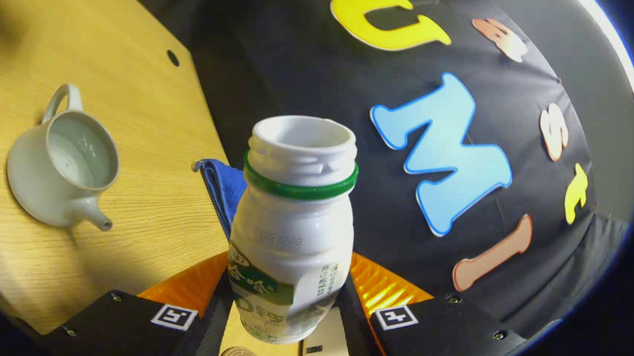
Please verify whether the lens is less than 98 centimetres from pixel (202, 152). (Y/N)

Y

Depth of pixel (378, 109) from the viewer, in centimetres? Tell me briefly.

The estimated depth of pixel (378, 109) from the camera is 53.1 centimetres.

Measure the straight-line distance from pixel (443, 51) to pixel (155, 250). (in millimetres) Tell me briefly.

The distance of pixel (443, 51) from pixel (155, 250) is about 824 millimetres.

